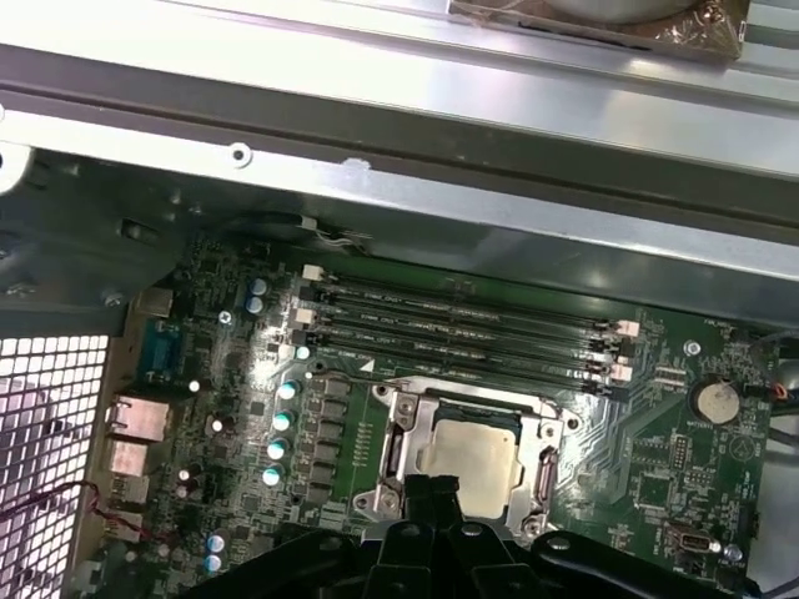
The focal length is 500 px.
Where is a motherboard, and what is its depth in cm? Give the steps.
Pixel: (308, 377)
Opposite edges: (113, 415), (768, 424)
Apparent span = sqrt((768 - 113)**2 + (424 - 415)**2) = 655 px
Real span ~ 30.7 cm
Distance = focal length * real span / apparent span = 500 * 30.7 / 655 = 23.4 cm
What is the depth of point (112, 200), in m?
0.147
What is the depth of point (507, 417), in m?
0.236
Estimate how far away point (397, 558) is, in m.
0.100
